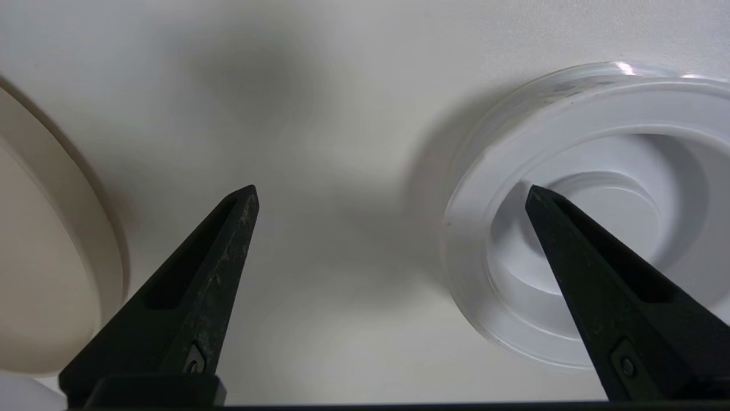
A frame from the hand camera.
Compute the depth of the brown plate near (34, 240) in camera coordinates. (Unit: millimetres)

It's about 226 mm away.

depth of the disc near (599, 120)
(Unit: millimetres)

Approximately 99 mm.

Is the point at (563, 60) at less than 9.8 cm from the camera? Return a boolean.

False

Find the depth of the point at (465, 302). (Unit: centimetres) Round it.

The depth is 13 cm.

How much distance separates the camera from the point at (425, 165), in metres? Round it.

The camera is 0.15 m from the point at (425, 165).

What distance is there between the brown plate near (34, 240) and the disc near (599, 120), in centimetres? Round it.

30 cm or so.

